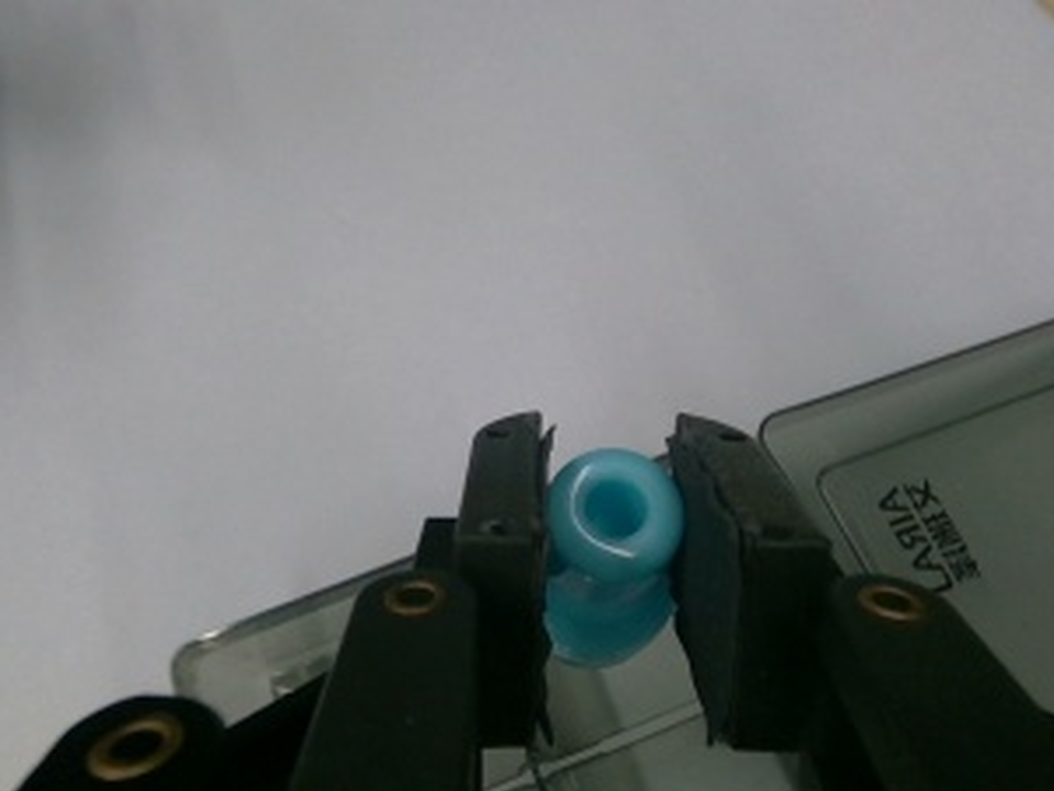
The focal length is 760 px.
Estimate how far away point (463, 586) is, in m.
0.072
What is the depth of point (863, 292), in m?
0.227
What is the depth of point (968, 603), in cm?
18.1
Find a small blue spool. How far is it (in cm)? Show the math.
Pixel: (611, 495)
Edge pixels: (614, 449), (614, 663)
Size in pixels = 663 - 449 = 214 px
Actual size ≈ 2.8 cm
Depth = focal length · actual size / size in pixels = 760 · 2.8 / 214 = 9.9 cm
